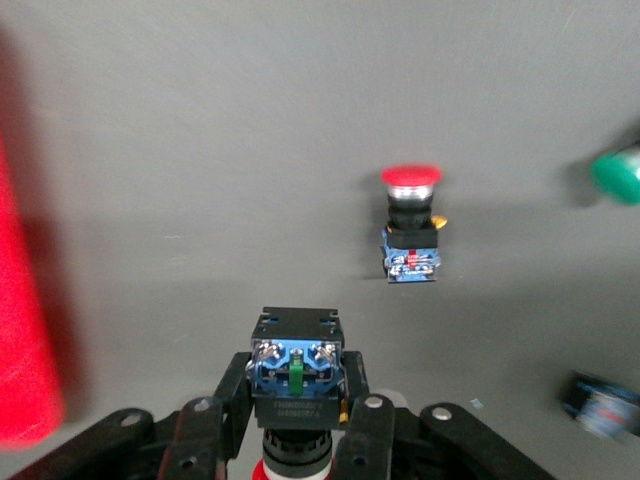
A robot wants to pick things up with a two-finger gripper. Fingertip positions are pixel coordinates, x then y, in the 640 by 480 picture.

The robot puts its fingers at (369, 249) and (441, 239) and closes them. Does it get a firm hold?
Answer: Yes

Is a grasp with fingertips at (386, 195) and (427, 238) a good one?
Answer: No

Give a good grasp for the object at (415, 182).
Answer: [[366, 223], [459, 219]]

